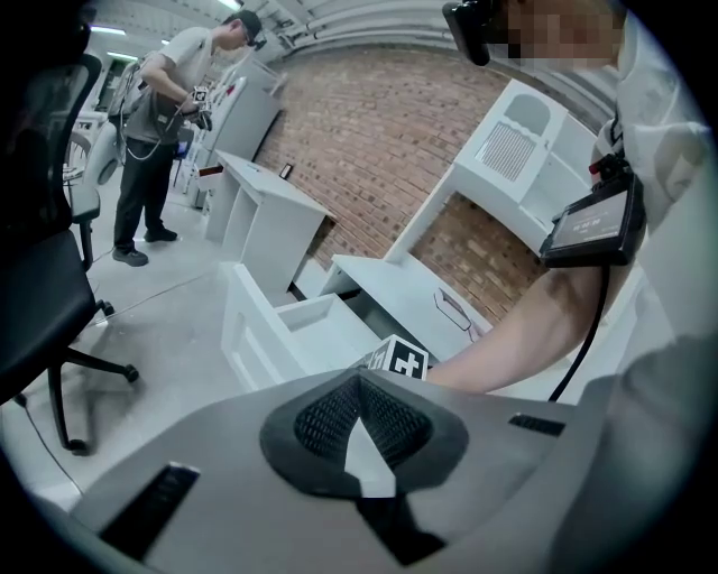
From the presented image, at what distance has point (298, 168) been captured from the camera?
1.300 metres

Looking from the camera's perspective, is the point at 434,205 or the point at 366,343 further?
the point at 434,205

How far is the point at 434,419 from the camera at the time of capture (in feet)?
0.163

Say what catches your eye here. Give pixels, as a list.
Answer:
- person (168, 123)

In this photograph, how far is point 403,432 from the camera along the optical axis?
0.202ft

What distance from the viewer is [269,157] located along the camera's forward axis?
4.877 feet

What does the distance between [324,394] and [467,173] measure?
82.2 centimetres

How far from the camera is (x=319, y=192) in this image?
121.9 cm

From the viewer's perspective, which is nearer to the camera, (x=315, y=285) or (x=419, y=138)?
(x=419, y=138)

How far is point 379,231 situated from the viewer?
3.417ft

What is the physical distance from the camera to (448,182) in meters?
0.619

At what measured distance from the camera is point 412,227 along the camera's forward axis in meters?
0.676

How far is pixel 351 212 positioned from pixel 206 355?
1.203m

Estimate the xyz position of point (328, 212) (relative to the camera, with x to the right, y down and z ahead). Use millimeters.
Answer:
(-204, -500, 1101)

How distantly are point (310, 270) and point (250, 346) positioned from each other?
44.55 inches

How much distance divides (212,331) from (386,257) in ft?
3.266

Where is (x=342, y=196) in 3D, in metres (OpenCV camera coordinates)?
(-0.109, -0.633, 1.129)

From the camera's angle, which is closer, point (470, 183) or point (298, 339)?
point (298, 339)
